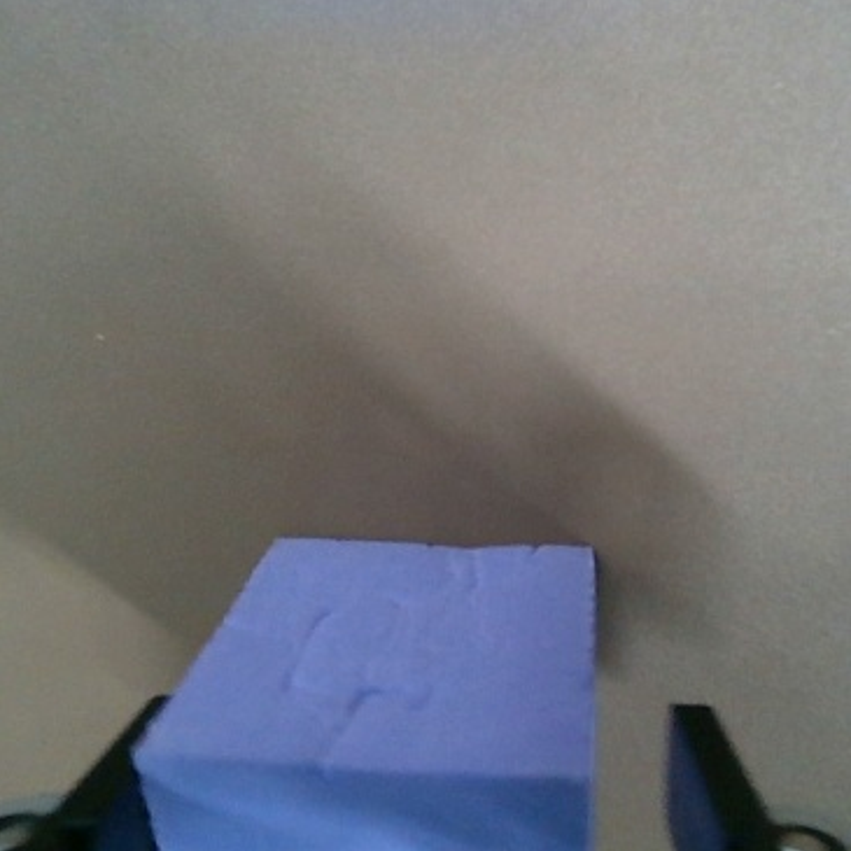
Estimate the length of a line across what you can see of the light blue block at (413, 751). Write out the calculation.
Actual size ~ 6.0 cm
Edge pixels: (136, 751), (591, 751)
Size in pixels = 591 - 136 = 455 px
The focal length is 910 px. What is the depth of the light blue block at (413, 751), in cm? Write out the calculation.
Depth = focal length * actual size / size in pixels = 910 * 6.0 / 455 = 12.0 cm
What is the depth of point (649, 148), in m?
0.140
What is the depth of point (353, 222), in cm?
15.0
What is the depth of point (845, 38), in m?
0.130
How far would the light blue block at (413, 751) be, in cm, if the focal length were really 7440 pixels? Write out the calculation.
Depth = focal length * actual size / size in pixels = 7440 * 6.0 / 455 = 98.1 cm
